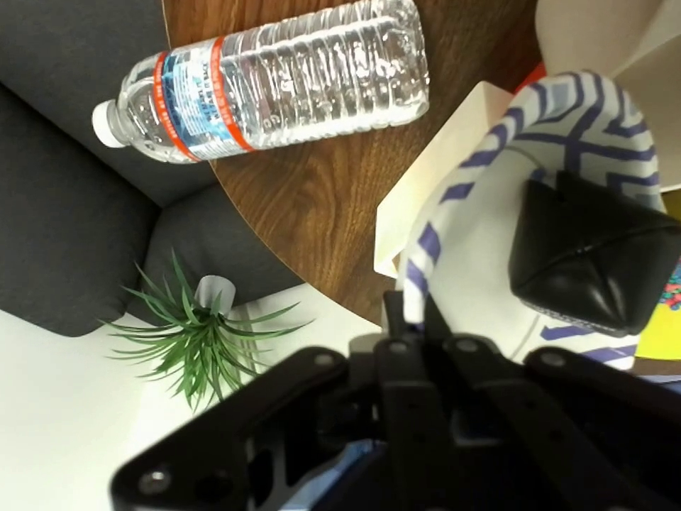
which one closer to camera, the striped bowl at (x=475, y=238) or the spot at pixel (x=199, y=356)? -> The striped bowl at (x=475, y=238)
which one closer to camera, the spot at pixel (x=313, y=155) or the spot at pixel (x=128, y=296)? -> The spot at pixel (x=313, y=155)
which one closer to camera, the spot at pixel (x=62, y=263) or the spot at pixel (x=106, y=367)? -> The spot at pixel (x=62, y=263)
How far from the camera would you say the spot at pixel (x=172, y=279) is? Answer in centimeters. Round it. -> Around 116 cm
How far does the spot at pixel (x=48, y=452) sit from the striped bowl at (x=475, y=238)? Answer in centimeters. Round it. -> Around 120 cm
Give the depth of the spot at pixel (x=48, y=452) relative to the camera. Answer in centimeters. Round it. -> Around 109 cm
